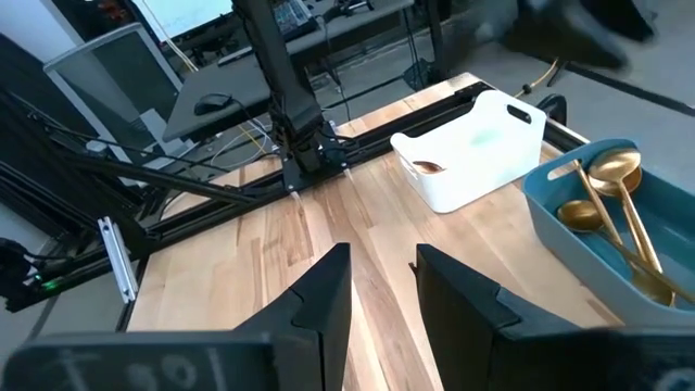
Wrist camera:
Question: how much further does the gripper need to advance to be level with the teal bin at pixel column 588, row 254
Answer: 183mm.

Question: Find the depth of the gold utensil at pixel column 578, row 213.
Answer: 412mm.

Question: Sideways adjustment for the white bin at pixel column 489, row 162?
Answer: Right by 171mm.

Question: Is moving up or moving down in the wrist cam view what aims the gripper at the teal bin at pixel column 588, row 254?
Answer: Down.

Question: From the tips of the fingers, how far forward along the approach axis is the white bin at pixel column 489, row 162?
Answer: 366mm.

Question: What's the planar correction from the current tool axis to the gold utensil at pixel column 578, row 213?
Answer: Right by 252mm, then down by 109mm.

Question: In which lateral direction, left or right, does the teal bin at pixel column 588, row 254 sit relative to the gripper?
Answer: Right.

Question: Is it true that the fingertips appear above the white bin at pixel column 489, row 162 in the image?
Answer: No.

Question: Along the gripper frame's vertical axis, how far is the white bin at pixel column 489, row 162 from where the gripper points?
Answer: Down by 70mm.

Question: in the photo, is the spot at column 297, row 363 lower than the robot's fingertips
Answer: Yes.

